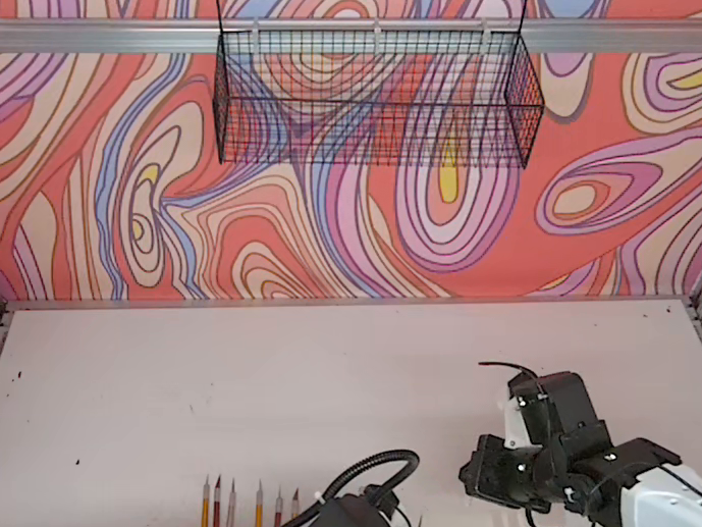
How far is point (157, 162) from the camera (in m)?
1.077
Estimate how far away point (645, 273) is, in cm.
124.0
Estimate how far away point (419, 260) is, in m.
1.209
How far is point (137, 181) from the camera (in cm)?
109.9
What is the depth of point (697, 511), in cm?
56.4
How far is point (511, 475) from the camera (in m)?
0.771
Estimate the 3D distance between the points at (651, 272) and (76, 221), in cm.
92.8
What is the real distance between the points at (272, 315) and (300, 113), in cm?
34.8
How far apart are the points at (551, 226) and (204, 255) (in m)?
0.548
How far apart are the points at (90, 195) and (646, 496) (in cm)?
87.1
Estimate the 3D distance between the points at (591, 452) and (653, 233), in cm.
63.6
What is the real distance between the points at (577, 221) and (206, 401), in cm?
63.5
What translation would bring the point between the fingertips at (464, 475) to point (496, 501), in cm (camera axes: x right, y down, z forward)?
1.6, 1.4, -9.8
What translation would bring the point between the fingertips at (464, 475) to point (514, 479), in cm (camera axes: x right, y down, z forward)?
2.6, -1.3, -12.8
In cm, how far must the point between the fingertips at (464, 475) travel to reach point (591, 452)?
22.2
